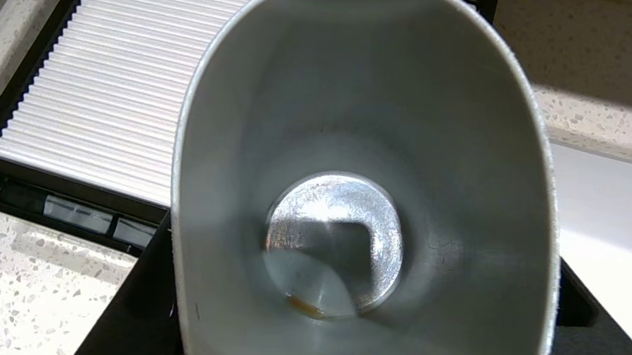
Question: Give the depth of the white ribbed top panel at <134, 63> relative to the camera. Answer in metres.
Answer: 0.222 m from the camera.

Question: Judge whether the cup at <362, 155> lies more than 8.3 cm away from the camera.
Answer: Yes.

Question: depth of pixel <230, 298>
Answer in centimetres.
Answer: Maybe 11.0 cm.

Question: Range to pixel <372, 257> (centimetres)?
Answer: Estimated at 16.6 cm.

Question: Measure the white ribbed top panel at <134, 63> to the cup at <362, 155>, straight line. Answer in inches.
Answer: 5.1 in

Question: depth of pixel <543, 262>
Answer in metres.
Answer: Estimated at 0.086 m.

